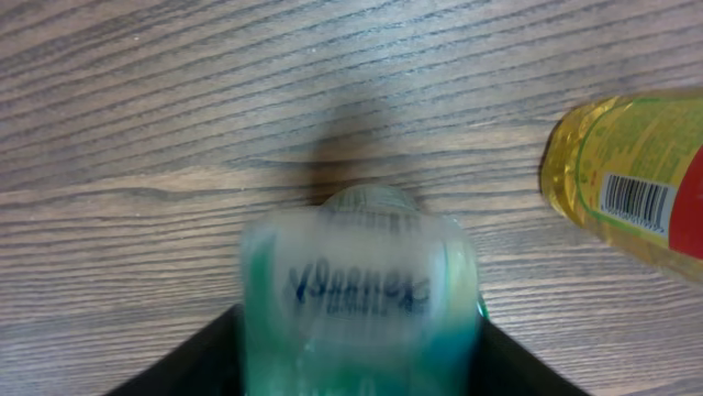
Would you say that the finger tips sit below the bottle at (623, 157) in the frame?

yes

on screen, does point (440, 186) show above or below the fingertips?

above

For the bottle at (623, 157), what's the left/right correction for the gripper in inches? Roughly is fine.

right: 4 inches

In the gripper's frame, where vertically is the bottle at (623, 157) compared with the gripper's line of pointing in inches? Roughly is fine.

up: 1 inch

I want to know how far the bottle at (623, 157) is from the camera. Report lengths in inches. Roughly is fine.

5 inches

